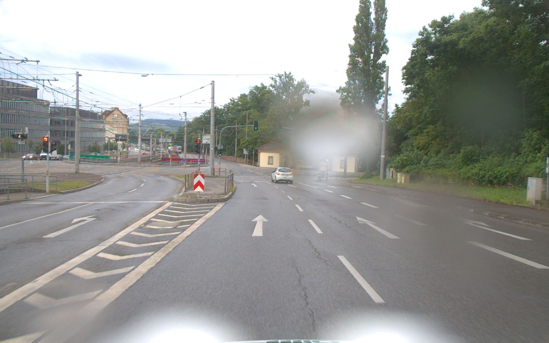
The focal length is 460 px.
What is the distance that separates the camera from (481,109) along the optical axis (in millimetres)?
32300

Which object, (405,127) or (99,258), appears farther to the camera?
(405,127)

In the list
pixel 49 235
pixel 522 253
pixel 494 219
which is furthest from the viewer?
pixel 494 219

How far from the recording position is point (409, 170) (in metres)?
37.3

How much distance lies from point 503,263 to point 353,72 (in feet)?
166

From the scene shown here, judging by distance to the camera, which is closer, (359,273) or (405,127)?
(359,273)

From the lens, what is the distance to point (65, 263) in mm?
7436

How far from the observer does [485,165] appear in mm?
26197

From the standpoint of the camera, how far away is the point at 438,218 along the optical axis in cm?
1546

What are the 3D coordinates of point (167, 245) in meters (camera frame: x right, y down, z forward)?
(-2.25, 1.47, 9.33)

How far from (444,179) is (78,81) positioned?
39.5m

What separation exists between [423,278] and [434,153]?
37748 millimetres

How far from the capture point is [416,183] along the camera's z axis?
117 feet

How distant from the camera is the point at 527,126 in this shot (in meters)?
27.2

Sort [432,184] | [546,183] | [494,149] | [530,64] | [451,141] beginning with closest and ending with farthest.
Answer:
[546,183], [530,64], [494,149], [432,184], [451,141]

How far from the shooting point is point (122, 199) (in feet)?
72.1

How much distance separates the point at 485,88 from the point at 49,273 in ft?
116

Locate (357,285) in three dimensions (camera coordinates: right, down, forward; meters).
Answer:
(1.07, 1.52, 6.33)

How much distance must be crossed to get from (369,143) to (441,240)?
46.9 m

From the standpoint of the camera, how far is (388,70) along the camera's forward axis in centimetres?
4618

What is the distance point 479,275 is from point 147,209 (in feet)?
44.0

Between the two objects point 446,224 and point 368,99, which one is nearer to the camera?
point 446,224

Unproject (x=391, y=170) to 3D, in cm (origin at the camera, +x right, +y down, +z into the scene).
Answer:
(1112, 18, 4552)
